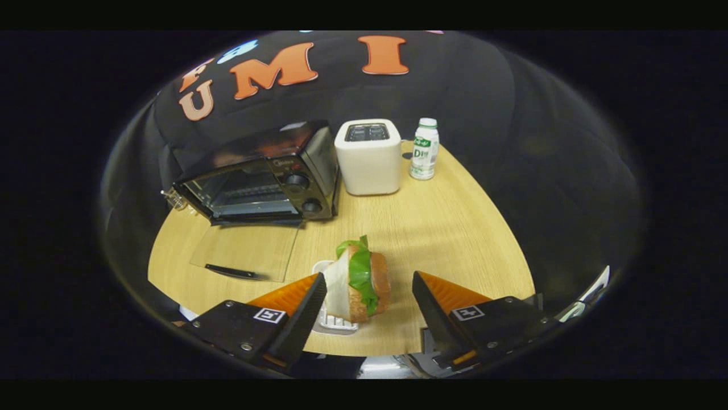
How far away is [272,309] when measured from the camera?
0.247 ft

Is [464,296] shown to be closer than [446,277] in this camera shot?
Yes

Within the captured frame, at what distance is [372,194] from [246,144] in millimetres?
289

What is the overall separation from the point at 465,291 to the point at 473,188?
0.37m

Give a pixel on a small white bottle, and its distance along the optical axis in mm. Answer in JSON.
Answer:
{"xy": [425, 150], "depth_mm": 367}

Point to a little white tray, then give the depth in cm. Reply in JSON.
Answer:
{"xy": [333, 322], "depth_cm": 21.6}

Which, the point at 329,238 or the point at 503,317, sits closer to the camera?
the point at 503,317

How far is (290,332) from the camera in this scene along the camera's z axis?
0.213 feet

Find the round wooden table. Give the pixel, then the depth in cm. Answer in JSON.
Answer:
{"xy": [450, 239], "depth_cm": 30.7}

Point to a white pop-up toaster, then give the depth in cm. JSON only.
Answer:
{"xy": [369, 156], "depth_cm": 31.2}

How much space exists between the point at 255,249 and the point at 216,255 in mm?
130

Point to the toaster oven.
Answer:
(259, 179)

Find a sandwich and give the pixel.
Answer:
(361, 282)

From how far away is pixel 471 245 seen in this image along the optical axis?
29.3cm

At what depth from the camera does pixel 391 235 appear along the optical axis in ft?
1.06

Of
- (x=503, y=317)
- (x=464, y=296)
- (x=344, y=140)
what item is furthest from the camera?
(x=344, y=140)

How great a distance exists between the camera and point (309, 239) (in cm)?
33.2

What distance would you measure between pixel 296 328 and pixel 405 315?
0.20 meters

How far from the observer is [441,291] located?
103 millimetres

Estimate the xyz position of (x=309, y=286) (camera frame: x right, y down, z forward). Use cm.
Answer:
(-4.2, 6.0, 11.9)

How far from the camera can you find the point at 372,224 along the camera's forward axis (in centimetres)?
34.5

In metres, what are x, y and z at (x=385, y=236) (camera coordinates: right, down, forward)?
(0.030, 0.047, 0.324)

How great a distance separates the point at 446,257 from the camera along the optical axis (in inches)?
11.16
